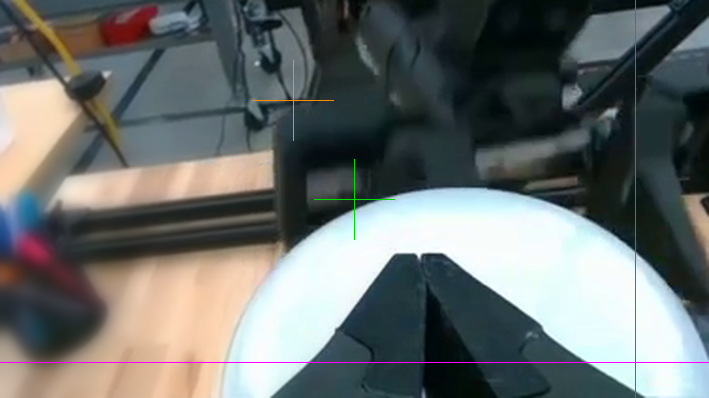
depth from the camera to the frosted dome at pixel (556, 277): 11 cm
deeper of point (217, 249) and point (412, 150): Point (217, 249)
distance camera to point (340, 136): 23 cm
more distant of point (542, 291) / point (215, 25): Point (215, 25)
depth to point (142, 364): 54 cm
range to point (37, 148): 81 cm
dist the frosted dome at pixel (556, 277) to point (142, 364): 50 cm
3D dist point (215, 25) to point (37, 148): 128 cm
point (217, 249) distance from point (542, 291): 56 cm
